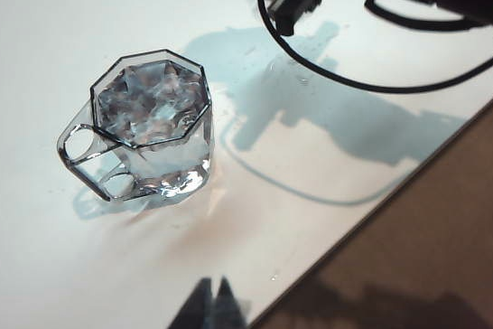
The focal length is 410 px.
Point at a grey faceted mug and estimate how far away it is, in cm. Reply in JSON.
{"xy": [139, 140], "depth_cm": 27.5}
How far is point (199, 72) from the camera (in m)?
0.29
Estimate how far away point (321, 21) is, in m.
0.46
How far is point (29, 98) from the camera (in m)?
0.40
